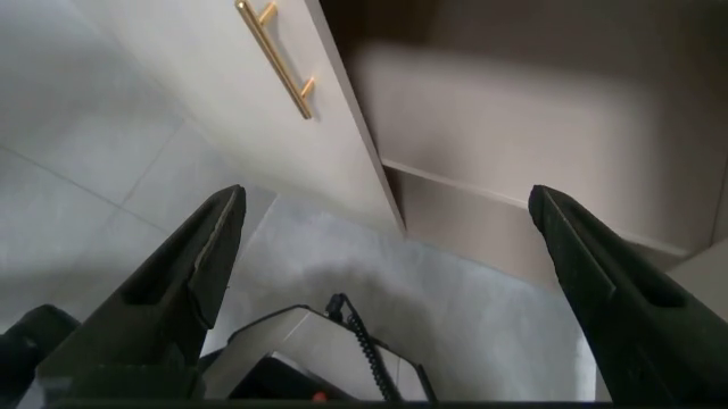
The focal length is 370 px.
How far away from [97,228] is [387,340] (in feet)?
2.02

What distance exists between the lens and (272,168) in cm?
74.1

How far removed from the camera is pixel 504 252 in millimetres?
683

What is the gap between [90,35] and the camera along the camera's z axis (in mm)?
530

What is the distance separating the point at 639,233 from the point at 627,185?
5.5cm

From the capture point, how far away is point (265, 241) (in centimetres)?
100.8

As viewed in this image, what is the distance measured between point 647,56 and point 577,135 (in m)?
0.16

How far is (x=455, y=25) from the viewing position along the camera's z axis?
0.60 meters

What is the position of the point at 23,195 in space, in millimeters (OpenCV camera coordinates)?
(-506, -11, 551)

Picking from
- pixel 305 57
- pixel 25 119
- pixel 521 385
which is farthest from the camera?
pixel 521 385

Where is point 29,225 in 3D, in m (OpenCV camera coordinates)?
(-0.517, 0.034, 0.573)

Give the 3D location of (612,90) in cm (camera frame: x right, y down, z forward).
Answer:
(32.5, -14.8, 48.2)

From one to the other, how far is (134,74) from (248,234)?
50.9 cm

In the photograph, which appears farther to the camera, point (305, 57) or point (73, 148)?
point (73, 148)

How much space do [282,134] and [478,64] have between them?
31.1 cm

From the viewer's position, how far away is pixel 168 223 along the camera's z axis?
2.609 feet

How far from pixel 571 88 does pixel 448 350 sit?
1.829ft

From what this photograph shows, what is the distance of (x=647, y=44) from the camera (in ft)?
1.65

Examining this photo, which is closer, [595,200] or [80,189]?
[595,200]

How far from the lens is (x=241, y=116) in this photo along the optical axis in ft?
1.84

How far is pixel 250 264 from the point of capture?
3.267 ft

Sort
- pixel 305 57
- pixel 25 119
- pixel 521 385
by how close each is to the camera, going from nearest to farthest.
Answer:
pixel 305 57, pixel 25 119, pixel 521 385

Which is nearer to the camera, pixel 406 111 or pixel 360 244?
pixel 406 111
